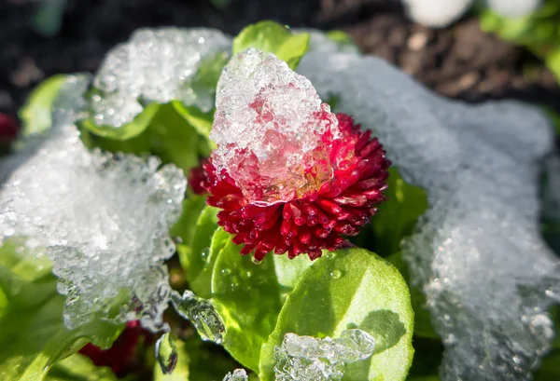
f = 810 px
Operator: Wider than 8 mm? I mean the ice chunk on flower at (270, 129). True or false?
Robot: true
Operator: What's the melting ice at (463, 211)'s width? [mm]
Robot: 37
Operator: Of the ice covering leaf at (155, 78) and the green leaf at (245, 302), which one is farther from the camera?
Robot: ice covering leaf
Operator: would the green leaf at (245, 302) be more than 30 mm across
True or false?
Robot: false
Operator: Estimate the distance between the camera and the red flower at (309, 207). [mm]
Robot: 135
